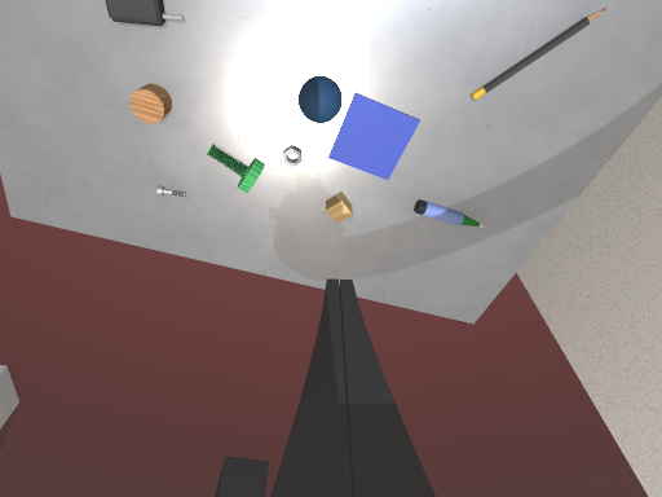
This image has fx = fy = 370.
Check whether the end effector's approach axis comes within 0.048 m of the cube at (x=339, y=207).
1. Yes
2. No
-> 2.
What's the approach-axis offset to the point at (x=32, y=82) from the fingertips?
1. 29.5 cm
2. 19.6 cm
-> 1.
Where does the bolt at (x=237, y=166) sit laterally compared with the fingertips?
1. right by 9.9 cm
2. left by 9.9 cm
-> 2.
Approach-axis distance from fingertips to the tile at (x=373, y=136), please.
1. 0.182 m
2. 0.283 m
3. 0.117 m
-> 2.
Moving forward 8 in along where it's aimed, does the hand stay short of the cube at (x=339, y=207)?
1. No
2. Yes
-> 2.
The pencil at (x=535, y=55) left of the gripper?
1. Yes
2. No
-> 2.
